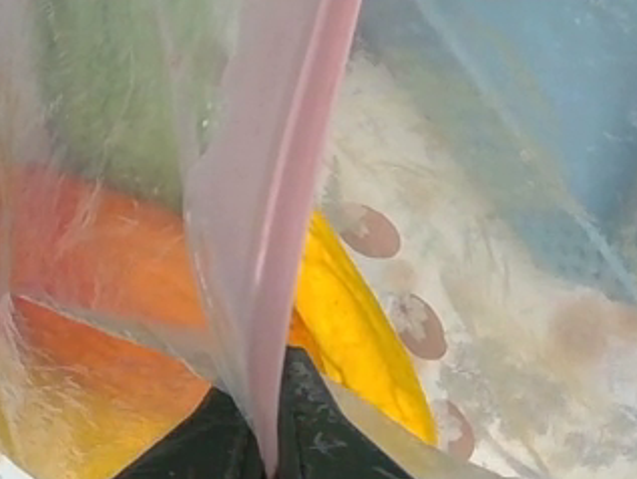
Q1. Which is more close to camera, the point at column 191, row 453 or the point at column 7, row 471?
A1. The point at column 191, row 453

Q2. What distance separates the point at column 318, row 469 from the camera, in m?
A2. ~0.090m

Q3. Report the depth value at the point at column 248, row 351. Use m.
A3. ~0.109m

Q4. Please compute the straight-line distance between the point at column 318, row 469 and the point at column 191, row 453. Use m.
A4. ~0.015m

